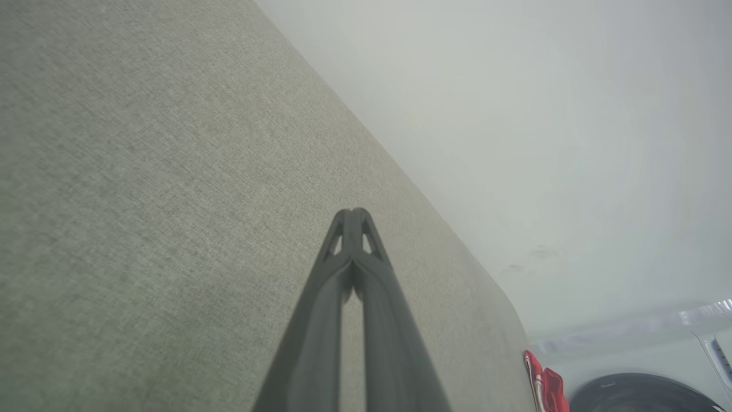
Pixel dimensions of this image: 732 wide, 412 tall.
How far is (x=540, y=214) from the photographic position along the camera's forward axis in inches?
29.20

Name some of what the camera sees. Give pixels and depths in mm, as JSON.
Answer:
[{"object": "red garment", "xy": [549, 388], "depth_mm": 479}, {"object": "grey bench", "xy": [143, 200], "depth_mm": 147}]

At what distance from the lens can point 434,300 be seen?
0.33 meters

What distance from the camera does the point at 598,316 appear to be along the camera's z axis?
95.3 centimetres

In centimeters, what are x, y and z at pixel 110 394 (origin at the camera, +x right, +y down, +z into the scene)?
(-10.9, 8.4, 11.0)

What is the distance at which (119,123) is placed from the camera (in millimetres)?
153

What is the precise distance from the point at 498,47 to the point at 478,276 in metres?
0.43

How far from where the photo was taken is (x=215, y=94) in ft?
0.71

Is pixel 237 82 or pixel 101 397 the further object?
pixel 237 82

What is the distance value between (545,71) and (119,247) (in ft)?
2.25

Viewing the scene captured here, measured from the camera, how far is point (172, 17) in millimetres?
221

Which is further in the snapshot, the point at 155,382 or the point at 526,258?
the point at 526,258

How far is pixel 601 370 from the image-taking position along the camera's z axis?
0.99 m

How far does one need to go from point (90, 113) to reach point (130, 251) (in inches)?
3.19

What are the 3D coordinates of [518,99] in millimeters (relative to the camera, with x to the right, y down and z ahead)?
(321, -206, 580)

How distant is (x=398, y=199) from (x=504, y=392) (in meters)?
0.30

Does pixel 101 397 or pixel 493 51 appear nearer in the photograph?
pixel 101 397

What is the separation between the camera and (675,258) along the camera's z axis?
2.487 feet
